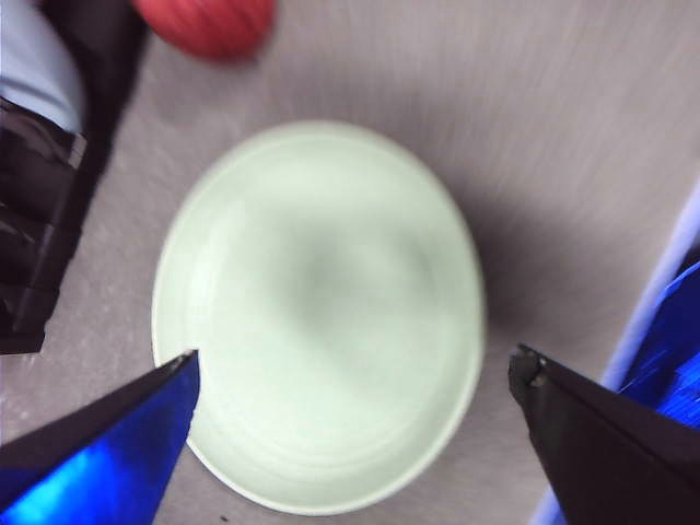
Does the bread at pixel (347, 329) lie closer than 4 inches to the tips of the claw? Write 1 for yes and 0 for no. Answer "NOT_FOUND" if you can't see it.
NOT_FOUND
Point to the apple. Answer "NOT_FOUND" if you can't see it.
(207, 25)
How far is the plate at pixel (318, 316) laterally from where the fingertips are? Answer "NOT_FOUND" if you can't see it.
left by 1 inch
